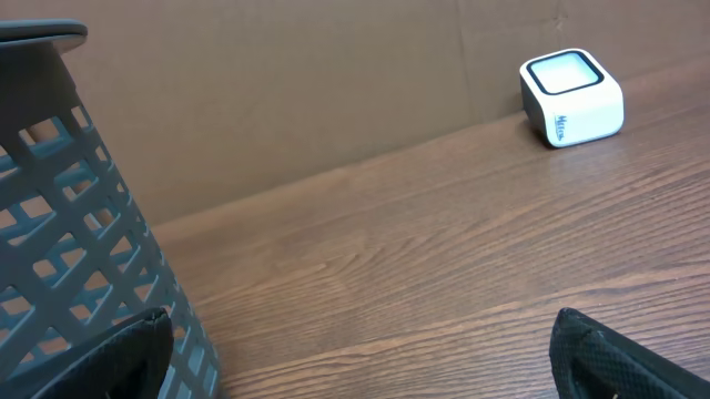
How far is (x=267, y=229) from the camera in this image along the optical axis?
1.719 ft

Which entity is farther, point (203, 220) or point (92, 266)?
point (203, 220)

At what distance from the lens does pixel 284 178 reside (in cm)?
65.7

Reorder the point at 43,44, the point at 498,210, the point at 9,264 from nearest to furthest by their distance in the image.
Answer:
the point at 9,264
the point at 43,44
the point at 498,210

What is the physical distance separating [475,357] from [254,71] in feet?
1.66

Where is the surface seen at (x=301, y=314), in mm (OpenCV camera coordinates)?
(-55, 111, 353)

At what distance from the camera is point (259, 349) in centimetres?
33.1

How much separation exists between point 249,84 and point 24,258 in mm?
487

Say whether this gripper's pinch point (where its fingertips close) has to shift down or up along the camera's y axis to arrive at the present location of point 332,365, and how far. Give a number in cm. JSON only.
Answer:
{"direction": "down", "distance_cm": 10.0}

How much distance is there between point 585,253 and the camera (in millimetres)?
305

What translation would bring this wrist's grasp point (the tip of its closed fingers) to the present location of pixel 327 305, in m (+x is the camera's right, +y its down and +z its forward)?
(-0.027, 0.068, 0.256)

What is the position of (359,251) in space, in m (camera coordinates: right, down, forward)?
(0.003, 0.057, 0.411)

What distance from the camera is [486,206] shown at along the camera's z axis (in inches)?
15.96

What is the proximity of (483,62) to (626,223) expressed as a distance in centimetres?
34.3

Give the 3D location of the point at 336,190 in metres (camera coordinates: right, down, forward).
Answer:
(-0.031, -0.017, 0.563)

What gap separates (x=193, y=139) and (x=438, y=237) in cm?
46.1

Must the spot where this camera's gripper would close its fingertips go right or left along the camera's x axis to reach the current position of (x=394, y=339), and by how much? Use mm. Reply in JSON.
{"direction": "right", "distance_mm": 31}

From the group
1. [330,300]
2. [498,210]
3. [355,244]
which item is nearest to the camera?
[330,300]

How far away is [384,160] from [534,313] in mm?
372

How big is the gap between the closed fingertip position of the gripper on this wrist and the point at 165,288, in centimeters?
18.3

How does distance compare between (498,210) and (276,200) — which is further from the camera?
(276,200)

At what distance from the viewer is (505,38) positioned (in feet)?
1.79

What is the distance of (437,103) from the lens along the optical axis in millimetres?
595

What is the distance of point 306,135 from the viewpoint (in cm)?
61.9

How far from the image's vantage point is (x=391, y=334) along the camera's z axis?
300mm

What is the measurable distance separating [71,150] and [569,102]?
48.6cm

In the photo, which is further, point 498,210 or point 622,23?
point 622,23
